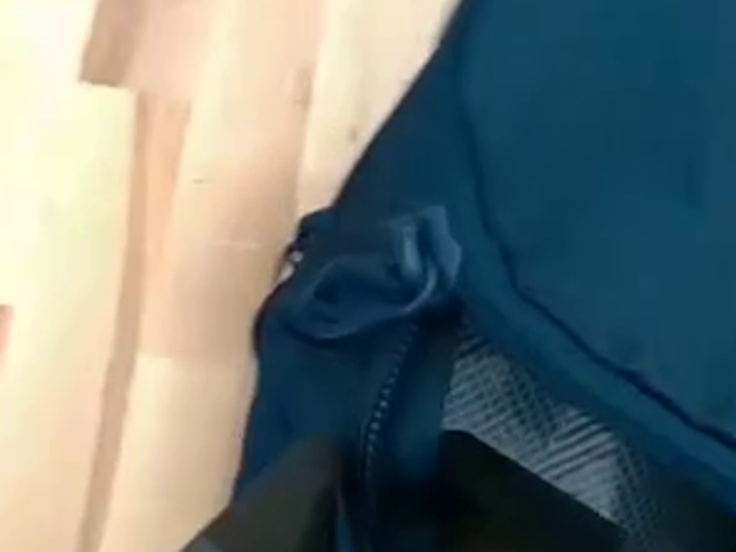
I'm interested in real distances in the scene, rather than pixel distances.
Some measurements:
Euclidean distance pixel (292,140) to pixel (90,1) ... 0.097 m
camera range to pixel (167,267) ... 0.280 m
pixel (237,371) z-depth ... 0.270 m
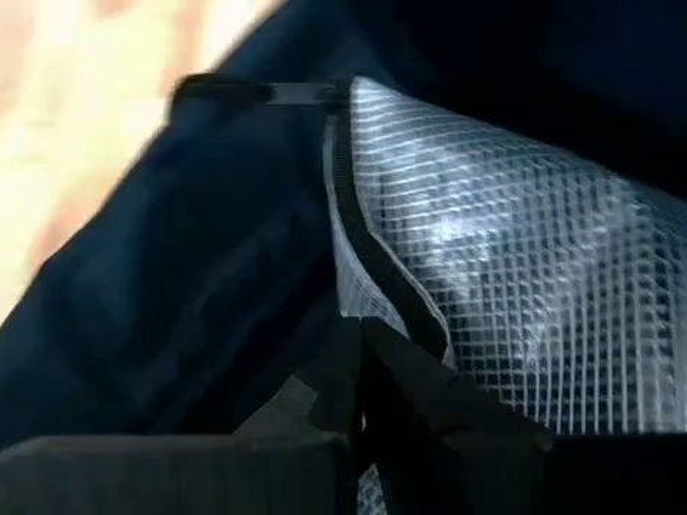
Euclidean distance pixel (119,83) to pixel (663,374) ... 0.254 m
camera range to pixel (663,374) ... 0.122 m
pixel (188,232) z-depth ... 0.191 m
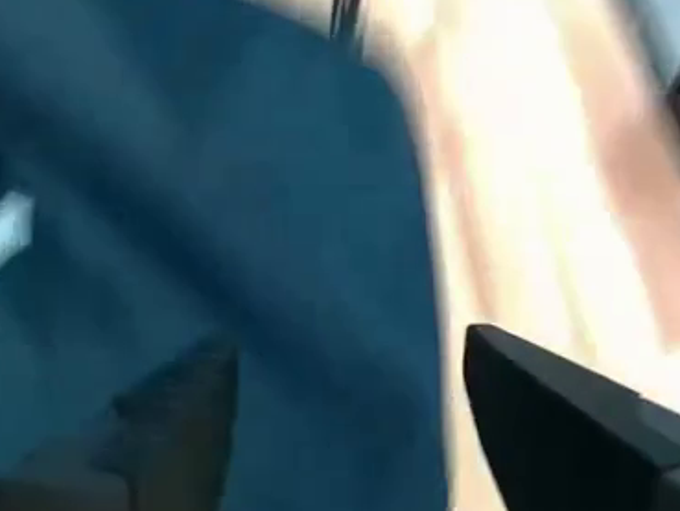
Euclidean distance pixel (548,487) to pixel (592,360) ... 0.240 m
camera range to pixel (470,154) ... 0.338 m
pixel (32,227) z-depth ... 0.250 m
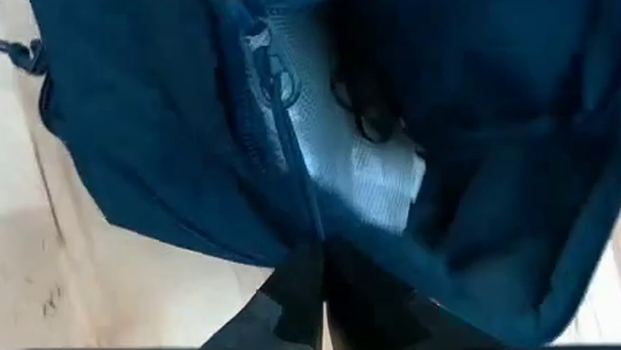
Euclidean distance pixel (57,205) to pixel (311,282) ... 0.200 m
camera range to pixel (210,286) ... 0.254 m
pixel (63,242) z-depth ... 0.225 m
